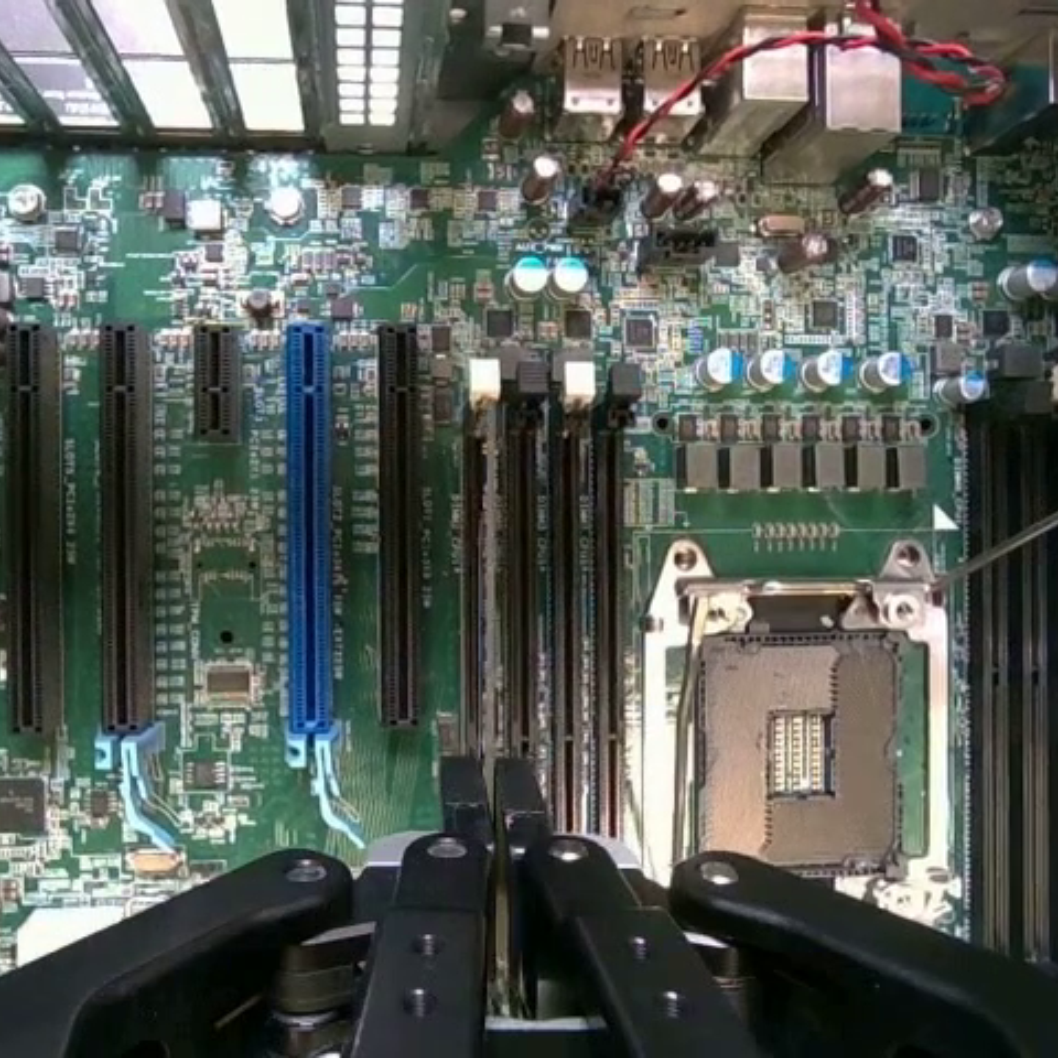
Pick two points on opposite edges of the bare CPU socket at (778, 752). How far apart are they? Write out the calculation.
Physical size: about 4.8 cm
Endpoints: (699, 750), (893, 755)
Size in the image = sqrt((893 - 699)^2 + (755 - 750)^2) = 194 px
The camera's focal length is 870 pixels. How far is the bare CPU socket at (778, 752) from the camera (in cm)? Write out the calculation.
Distance from the camera = focal length * physical size / size in the image = 870 * 4.8 / 194 = 21.5 cm
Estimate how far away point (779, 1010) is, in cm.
9.6
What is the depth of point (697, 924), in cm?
10.0
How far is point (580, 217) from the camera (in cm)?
20.1
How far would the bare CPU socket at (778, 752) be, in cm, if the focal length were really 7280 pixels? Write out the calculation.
Distance from the camera = focal length * physical size / size in the image = 7280 * 4.8 / 194 = 180.1 cm
